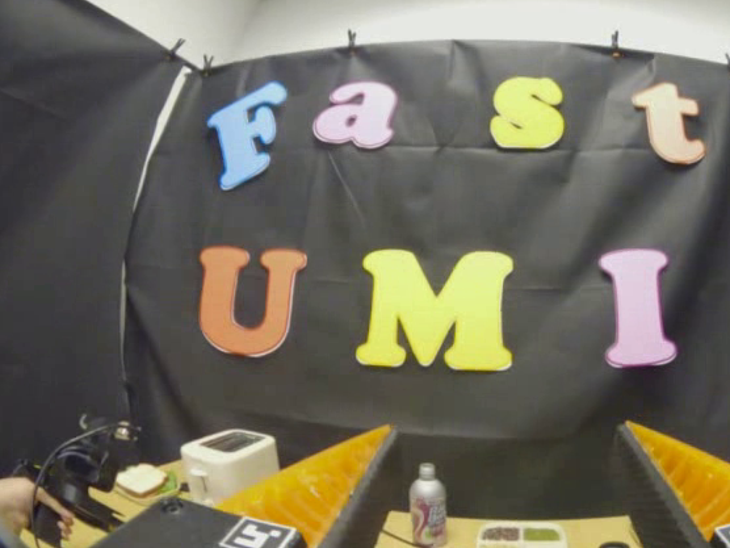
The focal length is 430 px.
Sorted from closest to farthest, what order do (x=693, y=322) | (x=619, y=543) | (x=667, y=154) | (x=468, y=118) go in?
(x=619, y=543), (x=693, y=322), (x=667, y=154), (x=468, y=118)

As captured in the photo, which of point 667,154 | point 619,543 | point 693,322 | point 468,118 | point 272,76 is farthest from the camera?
point 272,76

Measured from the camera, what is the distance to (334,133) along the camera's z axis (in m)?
1.117

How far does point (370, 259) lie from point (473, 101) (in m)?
0.571

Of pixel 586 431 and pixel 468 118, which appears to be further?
pixel 468 118

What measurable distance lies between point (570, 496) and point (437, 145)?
1042mm

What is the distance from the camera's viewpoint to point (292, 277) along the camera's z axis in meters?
1.043

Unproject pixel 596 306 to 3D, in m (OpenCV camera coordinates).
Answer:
(0.501, 0.085, 0.815)

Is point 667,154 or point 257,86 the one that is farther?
point 257,86

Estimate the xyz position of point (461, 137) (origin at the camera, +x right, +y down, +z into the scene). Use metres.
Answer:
(0.238, -0.411, 1.037)

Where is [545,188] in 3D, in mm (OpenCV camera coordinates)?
(427, -238, 925)

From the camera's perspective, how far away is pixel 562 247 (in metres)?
0.875

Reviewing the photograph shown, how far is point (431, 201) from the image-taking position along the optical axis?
40.02 inches

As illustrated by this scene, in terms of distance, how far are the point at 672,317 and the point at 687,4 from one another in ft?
5.420

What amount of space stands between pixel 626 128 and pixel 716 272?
0.496 metres

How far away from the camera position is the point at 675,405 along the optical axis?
2.274 ft

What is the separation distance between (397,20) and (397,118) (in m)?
0.850

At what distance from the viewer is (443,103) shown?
107.9 cm

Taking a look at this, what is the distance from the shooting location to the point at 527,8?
4.289ft

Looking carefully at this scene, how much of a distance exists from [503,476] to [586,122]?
3.387 feet

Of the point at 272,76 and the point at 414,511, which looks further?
the point at 272,76

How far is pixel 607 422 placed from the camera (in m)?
0.749

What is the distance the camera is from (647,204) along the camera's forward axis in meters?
0.820
